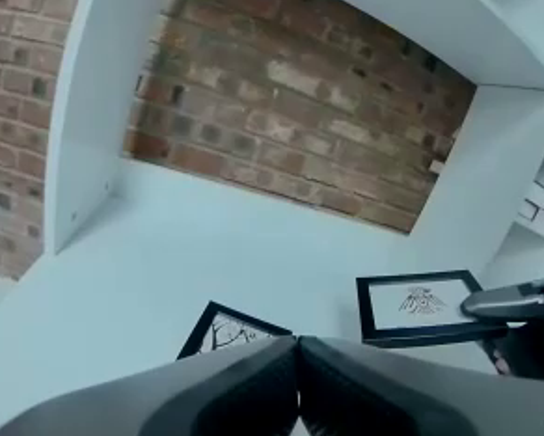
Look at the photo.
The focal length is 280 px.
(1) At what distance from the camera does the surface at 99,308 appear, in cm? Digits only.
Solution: 29.4
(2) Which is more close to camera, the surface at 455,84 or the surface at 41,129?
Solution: surface at 41,129
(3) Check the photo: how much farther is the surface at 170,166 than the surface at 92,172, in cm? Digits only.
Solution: 21.5
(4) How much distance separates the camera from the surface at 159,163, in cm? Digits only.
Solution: 60.3
